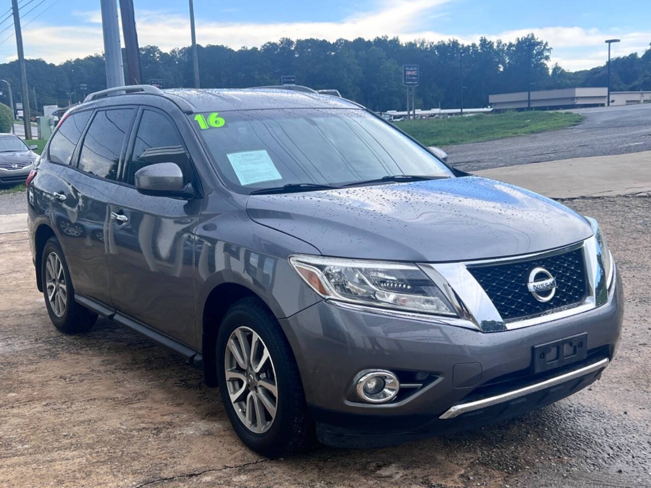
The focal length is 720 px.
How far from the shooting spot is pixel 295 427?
323cm

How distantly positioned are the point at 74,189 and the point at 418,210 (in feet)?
9.54

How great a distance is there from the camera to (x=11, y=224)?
12.7m

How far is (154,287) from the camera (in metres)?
4.21

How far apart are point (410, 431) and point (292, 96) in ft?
8.89

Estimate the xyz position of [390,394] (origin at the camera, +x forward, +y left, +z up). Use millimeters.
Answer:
(2996, -270, -624)

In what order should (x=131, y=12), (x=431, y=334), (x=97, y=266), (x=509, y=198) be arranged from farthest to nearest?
1. (x=131, y=12)
2. (x=97, y=266)
3. (x=509, y=198)
4. (x=431, y=334)

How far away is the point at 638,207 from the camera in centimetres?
908

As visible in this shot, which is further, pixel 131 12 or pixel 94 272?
pixel 131 12

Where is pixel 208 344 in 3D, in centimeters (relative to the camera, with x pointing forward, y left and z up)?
(383, 62, -53)

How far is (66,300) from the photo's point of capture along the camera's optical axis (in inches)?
222

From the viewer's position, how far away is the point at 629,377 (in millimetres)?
4387

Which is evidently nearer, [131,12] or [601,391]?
[601,391]

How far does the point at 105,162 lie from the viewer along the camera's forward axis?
5012 mm

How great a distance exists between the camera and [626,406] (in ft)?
13.1

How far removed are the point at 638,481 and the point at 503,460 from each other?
58 centimetres

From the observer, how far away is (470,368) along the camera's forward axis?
9.53 ft

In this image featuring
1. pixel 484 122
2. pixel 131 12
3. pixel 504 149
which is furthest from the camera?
pixel 484 122

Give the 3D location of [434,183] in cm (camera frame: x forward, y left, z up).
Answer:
(415, -62, 35)

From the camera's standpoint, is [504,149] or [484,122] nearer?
[504,149]

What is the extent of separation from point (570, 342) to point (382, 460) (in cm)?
104

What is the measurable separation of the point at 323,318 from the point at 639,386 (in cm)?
231

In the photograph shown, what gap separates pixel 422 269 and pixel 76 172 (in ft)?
11.0
